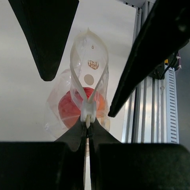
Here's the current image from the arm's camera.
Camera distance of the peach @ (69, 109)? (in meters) 0.19
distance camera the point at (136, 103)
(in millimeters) 455
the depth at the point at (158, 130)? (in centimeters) 44
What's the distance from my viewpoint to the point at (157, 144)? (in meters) 0.03
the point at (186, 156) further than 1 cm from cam yes
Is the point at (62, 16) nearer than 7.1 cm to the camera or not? no
